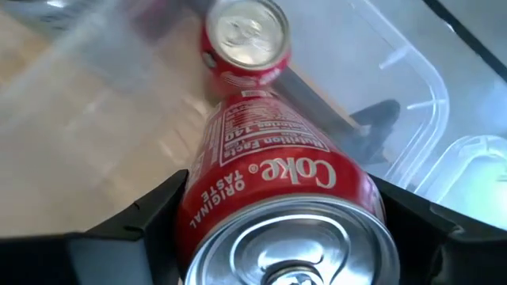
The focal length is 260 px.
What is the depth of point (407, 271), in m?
0.074
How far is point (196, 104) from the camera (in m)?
0.285
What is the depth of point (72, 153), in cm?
25.9
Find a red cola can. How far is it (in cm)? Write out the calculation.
Pixel: (245, 36)
Endpoints: (201, 46), (289, 46)
Apparent size = 289 - 201 = 88 px
Real size ≈ 6.0 cm
Distance from the camera = focal length · real size / apparent size = 260 · 6.0 / 88 = 17.7 cm
